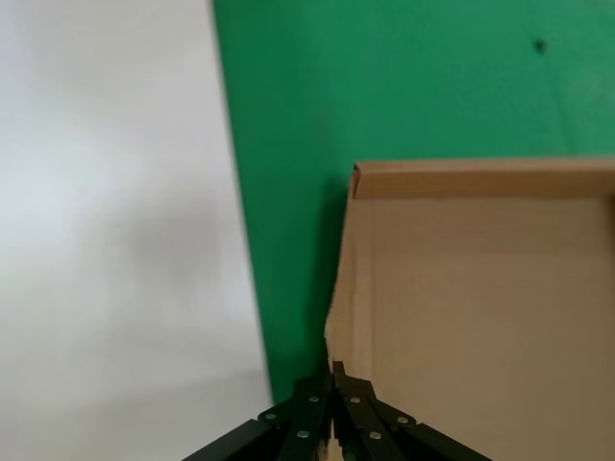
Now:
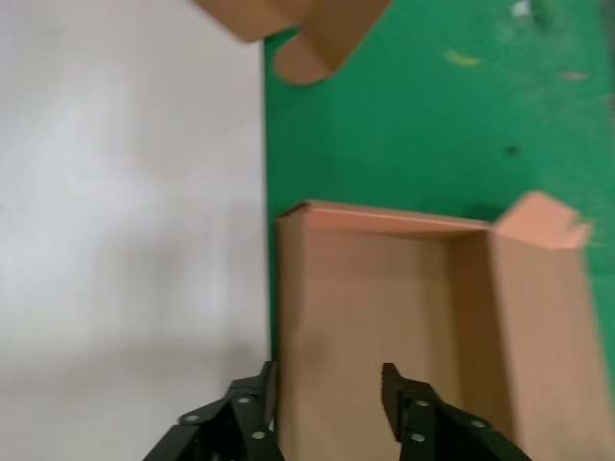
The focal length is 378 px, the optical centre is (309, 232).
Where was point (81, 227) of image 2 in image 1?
out of view
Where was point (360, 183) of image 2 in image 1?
[358, 106]
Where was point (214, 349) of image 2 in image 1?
[188, 342]
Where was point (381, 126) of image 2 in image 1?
[375, 29]
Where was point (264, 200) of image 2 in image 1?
[232, 139]
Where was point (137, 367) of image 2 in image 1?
[84, 382]
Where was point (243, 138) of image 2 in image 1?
[192, 60]
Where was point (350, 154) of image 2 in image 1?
[339, 68]
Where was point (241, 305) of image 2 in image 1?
[218, 281]
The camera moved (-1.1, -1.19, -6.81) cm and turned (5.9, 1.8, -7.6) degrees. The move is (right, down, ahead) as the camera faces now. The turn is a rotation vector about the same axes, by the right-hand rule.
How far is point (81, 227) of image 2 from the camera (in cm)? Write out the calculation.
In image 1: out of view, so can't triangulate
Depth by eye ≈ 22.3 cm
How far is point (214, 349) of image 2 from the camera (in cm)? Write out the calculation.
In image 1: (188, 342)
Lens distortion: small
Without the rotation = (188, 342) rotated by (-5.9, -1.8, 7.6) degrees = (154, 368)
Shift in x = 154 - 214 = -60 px
Pixels from centre = 154 - 309 = -155 px
Depth = (focal length · move right - pixels from centre · move ahead) / shift = (378 · (-1.1) - (-155) · (-6.81)) / (-60) = (-415.8 - 1055.55) / (-60) = -1471.35 / (-60) = 24.5 cm
